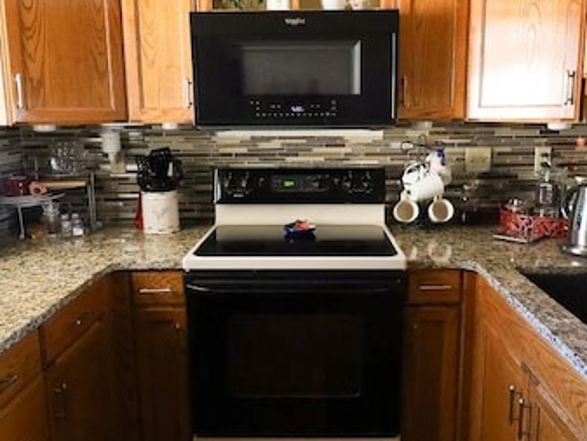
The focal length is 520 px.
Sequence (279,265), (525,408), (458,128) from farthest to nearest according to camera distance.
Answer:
(458,128), (279,265), (525,408)

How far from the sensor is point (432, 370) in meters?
1.84

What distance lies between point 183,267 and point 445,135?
1.22m

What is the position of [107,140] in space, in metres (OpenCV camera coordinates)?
(-0.78, -0.34, 2.20)

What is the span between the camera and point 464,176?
2.24 metres

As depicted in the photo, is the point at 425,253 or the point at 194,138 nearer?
the point at 425,253

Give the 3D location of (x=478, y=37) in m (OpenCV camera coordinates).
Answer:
(0.66, -0.65, 1.82)

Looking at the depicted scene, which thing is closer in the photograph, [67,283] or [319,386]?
[67,283]

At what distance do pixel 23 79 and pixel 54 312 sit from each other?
30.3 inches

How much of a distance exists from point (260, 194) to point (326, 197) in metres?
0.27

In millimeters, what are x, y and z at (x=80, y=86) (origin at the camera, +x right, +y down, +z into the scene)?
(-734, -468, 1808)

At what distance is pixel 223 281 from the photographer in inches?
67.3

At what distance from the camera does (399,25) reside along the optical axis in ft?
5.84

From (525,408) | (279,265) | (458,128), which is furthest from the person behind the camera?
(458,128)

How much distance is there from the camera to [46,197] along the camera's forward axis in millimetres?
2028

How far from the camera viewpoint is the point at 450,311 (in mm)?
1793

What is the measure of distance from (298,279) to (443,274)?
49 cm

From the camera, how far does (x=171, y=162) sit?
2.11m

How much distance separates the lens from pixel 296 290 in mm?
1706

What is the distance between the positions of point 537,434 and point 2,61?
184cm

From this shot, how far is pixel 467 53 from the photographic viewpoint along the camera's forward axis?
186 centimetres

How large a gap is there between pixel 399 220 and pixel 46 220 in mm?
1422
